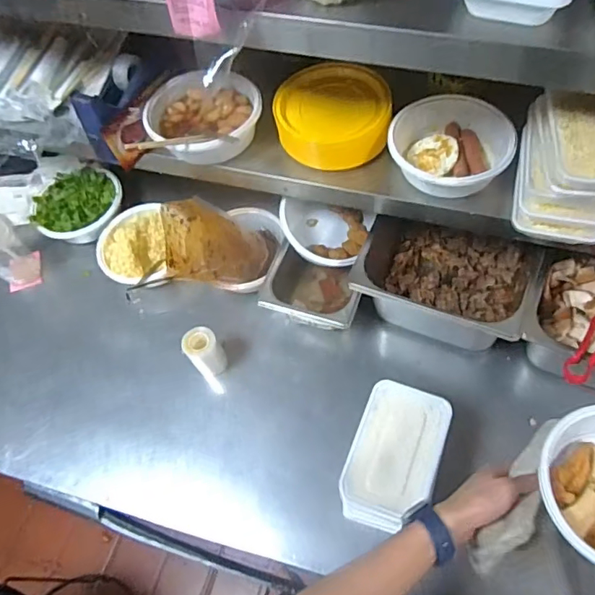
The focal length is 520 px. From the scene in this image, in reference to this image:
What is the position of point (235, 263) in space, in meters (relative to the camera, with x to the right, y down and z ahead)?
(-0.105, -0.058, 0.913)

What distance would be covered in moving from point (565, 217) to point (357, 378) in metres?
0.423

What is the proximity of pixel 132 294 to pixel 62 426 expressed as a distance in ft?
0.830

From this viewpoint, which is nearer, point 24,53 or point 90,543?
point 24,53

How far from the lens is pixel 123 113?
2.552ft

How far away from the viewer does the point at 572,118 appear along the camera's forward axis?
572 mm

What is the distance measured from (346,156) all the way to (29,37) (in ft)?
2.029

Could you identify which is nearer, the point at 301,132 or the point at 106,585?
the point at 301,132

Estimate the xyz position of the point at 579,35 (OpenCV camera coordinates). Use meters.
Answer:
(0.304, -0.283, 0.531)

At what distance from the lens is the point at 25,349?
3.273ft

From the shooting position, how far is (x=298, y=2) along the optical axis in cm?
56.4

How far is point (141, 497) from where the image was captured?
0.824 meters

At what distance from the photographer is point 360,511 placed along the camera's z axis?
2.196 ft

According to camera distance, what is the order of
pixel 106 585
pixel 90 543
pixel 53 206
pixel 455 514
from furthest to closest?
pixel 90 543 > pixel 106 585 > pixel 53 206 > pixel 455 514

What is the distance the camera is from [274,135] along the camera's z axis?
2.678ft

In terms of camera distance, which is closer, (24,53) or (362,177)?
(362,177)

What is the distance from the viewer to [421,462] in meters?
0.676

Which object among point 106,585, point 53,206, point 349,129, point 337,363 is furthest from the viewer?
point 106,585

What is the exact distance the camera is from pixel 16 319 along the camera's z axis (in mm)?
1027

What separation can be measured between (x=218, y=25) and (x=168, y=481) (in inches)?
25.44

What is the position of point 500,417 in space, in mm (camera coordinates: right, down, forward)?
(330, 194, 810)

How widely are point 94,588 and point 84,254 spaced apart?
917 mm

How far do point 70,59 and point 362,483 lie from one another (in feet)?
2.808
